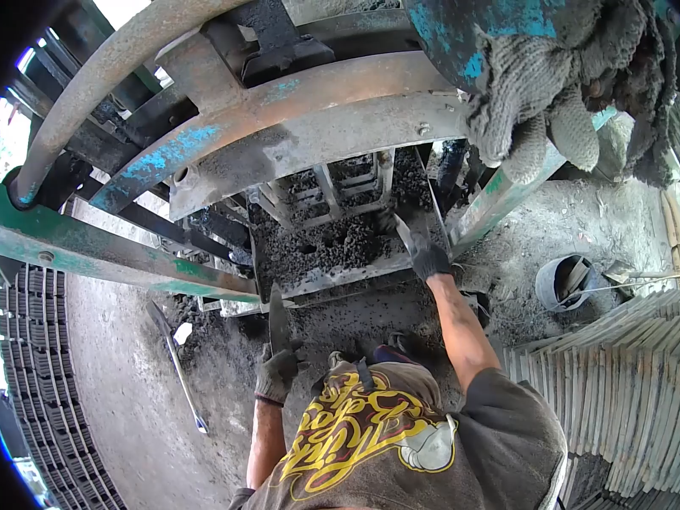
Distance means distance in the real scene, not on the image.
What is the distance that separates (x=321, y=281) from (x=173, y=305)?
53.84 inches

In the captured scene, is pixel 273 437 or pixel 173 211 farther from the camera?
pixel 273 437

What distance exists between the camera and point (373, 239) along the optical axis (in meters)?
0.75

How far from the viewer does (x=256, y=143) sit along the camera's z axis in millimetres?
345

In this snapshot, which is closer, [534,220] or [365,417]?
[365,417]

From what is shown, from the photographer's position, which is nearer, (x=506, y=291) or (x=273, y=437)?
(x=273, y=437)

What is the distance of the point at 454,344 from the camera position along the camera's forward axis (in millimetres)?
437

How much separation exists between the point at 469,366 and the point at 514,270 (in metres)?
1.08

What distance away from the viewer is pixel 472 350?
0.40m

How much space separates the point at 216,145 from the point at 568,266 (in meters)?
1.48

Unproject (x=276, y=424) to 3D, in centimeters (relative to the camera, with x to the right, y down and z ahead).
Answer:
(-14.3, 34.9, 45.3)

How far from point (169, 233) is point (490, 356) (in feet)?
2.65

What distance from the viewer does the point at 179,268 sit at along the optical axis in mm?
423

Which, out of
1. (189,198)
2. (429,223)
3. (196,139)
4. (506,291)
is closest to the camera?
(196,139)

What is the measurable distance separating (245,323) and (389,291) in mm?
865

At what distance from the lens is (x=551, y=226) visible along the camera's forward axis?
119.0cm

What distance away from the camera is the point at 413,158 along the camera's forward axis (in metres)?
0.74

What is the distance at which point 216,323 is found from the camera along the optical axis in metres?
1.42

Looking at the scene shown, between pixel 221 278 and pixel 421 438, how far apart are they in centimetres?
53.0

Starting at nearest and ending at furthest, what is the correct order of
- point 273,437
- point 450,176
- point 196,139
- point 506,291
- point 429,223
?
point 196,139, point 273,437, point 450,176, point 429,223, point 506,291

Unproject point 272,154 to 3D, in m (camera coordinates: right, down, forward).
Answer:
(-0.095, -0.139, 0.337)

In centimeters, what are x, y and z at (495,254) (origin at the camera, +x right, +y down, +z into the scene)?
(85.6, -1.1, 126.4)

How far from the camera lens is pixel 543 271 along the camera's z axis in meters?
1.04
